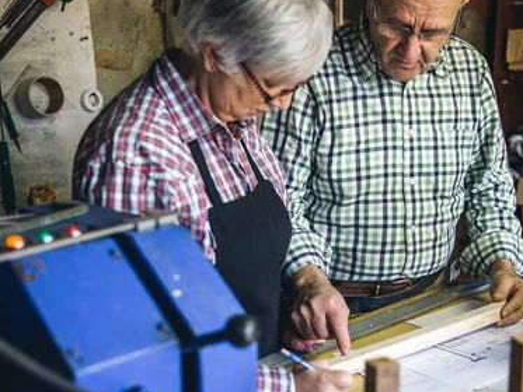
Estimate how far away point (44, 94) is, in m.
3.176
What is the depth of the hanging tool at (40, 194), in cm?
307.2
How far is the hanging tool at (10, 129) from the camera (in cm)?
306.8
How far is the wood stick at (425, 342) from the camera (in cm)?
157.3
